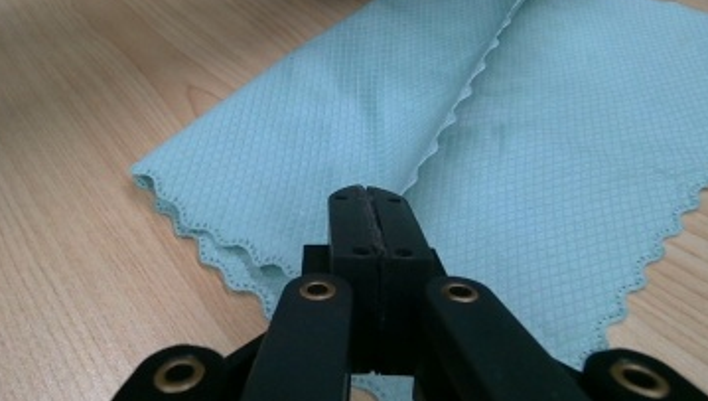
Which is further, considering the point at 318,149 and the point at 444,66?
the point at 444,66

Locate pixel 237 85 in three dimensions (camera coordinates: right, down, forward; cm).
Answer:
(-5.0, -4.9, 18.3)

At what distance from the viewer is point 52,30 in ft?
0.671

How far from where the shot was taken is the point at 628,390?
2.19 inches

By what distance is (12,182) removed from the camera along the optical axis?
147 millimetres

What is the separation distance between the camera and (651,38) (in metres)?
0.213

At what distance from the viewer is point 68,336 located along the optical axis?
0.115 metres

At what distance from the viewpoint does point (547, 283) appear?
0.131 metres

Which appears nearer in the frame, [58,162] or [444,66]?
[58,162]

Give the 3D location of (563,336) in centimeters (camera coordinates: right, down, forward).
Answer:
(5.8, 3.8, 12.1)

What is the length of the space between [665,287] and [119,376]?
0.158 meters

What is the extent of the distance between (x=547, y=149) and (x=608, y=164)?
0.072 feet

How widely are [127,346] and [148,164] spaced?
0.210ft

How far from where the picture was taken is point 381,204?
0.100 m

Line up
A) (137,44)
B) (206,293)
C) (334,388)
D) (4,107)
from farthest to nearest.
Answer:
(137,44), (4,107), (206,293), (334,388)

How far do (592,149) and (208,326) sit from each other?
0.149 metres

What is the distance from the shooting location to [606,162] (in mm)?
160

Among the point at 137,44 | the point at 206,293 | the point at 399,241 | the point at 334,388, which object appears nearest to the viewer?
the point at 334,388

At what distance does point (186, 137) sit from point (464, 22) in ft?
0.457

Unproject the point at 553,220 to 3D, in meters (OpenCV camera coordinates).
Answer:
(0.064, 0.006, 0.143)

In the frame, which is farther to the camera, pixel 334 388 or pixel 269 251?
pixel 269 251

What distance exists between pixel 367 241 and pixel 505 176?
0.281ft

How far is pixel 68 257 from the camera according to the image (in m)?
0.130
